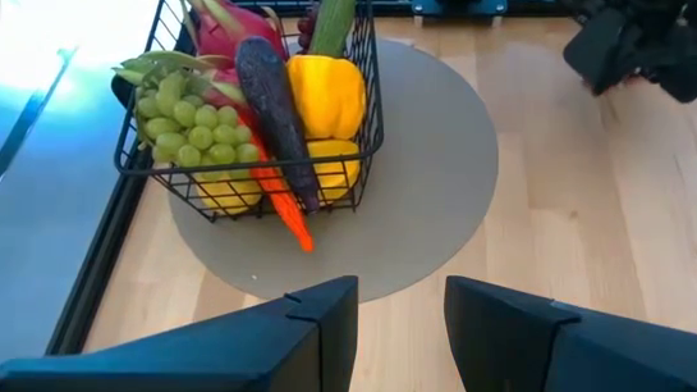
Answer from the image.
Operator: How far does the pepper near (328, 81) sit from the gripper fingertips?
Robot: 31.4 cm
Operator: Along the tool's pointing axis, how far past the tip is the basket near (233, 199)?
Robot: 30.0 cm
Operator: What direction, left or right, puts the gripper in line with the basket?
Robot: Left
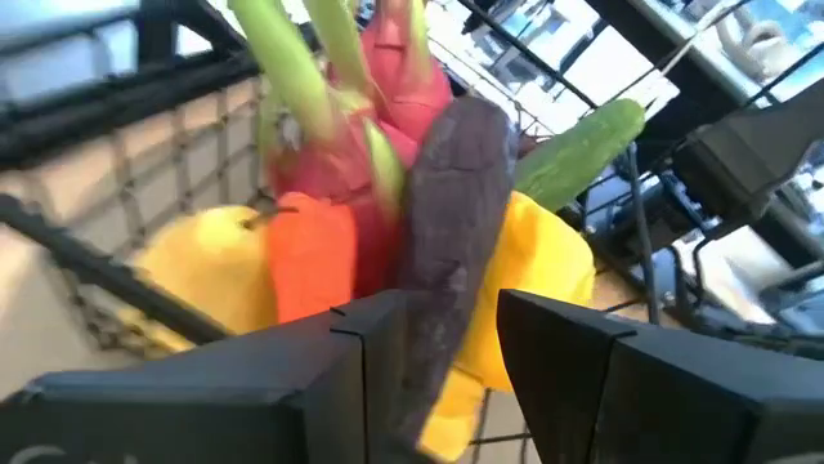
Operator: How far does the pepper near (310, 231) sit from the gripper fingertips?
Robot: 7.3 cm
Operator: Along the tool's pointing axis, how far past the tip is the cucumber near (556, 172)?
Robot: 16.0 cm
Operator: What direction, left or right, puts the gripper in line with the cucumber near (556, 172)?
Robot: Right
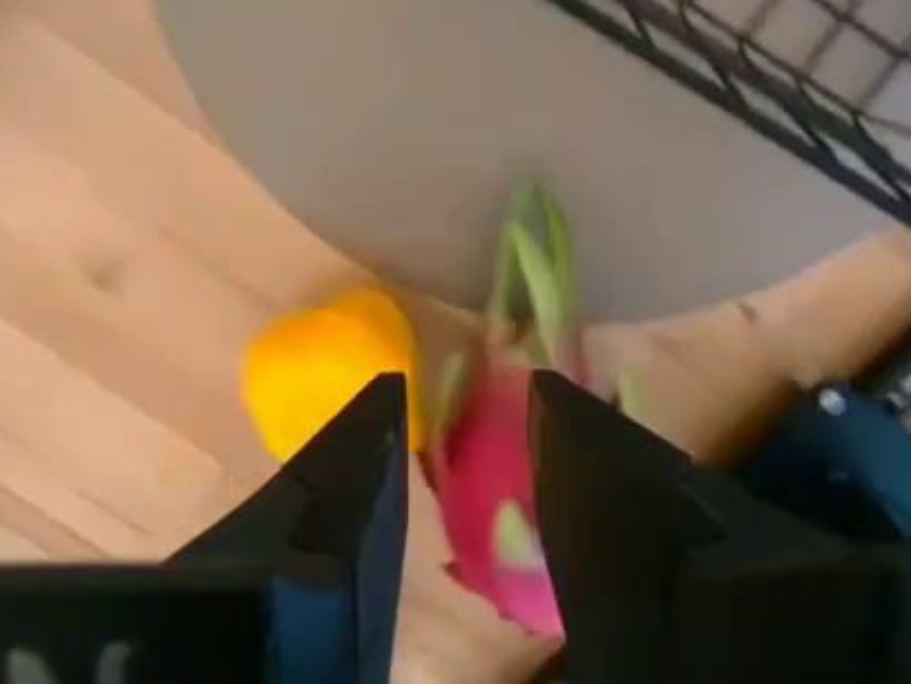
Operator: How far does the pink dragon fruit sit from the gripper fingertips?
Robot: 13.7 cm
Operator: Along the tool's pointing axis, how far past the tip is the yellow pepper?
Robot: 12.7 cm
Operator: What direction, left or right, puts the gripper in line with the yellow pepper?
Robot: Left
